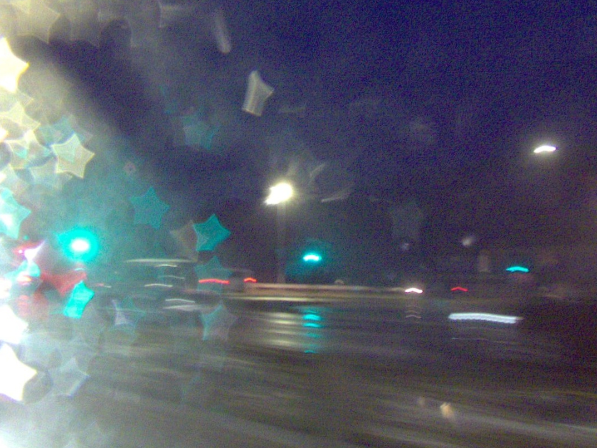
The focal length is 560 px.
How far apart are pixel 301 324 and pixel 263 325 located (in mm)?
1034

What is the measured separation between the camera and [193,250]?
7189 cm

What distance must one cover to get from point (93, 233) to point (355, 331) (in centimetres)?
1893

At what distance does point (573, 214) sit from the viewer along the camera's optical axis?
106 feet

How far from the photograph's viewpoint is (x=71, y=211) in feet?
89.0

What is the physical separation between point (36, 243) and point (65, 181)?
3308mm

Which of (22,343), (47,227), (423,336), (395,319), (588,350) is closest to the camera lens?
(588,350)

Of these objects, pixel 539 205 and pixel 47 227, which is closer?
pixel 47 227

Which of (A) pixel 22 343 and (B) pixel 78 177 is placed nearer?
(A) pixel 22 343

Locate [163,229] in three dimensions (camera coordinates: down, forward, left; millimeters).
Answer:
(136, 13345, 3328)

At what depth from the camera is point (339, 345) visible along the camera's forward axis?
1037cm

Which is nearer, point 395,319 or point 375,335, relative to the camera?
point 375,335

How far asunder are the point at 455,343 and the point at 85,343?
6948 millimetres

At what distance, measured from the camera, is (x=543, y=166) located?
3157 centimetres

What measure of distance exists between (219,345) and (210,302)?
13.3 ft

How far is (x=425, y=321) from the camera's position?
656 inches

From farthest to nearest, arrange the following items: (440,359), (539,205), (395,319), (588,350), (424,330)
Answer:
(539,205), (395,319), (424,330), (440,359), (588,350)

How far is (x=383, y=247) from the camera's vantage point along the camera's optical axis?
7995 centimetres

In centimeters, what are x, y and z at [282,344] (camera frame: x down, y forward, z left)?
(223, 1044, 31)

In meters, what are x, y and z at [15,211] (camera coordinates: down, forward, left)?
(-0.26, 11.15, 5.96)

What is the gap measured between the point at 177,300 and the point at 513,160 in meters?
24.6

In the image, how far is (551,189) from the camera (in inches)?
1306

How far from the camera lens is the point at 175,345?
9433 millimetres
